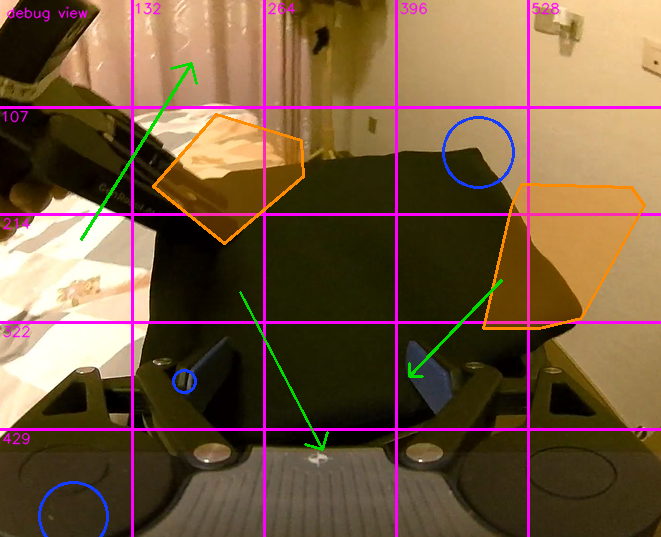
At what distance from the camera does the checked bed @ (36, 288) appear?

43.2 cm

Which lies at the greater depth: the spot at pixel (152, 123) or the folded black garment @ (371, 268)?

the spot at pixel (152, 123)

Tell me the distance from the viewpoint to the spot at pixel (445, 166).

24.2 cm

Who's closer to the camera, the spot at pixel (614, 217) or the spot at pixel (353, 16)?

the spot at pixel (614, 217)

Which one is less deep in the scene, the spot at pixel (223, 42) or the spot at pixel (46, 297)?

the spot at pixel (46, 297)

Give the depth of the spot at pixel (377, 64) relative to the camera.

170.6 cm

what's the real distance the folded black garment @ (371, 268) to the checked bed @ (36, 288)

56.0 cm

